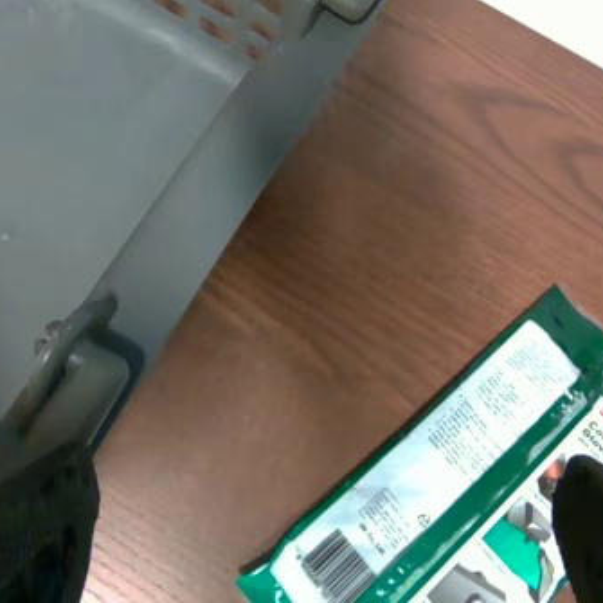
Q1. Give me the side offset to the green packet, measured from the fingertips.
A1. Right by 69 mm.

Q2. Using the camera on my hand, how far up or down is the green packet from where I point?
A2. Down by 222 mm.

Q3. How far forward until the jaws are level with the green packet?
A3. 183 mm.

